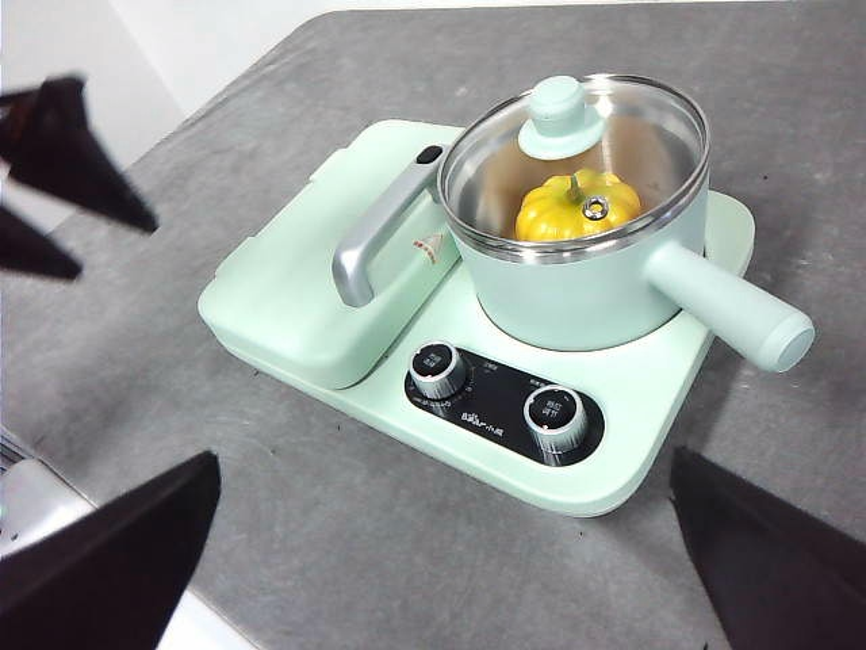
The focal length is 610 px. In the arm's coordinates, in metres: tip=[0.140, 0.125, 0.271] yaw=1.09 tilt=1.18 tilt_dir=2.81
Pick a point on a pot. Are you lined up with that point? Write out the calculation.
Pot: pixel (593, 291)
Where the gripper would land if it went straight down: below the picture
Offset right in the picture ≈ 0.037 m
Offset up in the picture ≈ 0.185 m
Picture right, in the arm's axes = (cos(yaw), sin(yaw)) = (cos(1.09), sin(1.09)) = (0.462, 0.887)
Picture up, in the arm's axes = (-sin(yaw), cos(yaw)) = (-0.887, 0.462)
Move = offset right · picture right + offset up · picture up = 0.037 · (0.462, 0.887) + 0.185 · (-0.887, 0.462) = (-0.147, 0.118) m
Target = tip + move = (0.140, 0.125) + (-0.147, 0.118) = (-0.007, 0.243) m
Distance to move = √((-0.147)² + 0.118²) = 0.189 m
Lined up (within 0.02 m)? 0.189 ≥ 0.02, so no
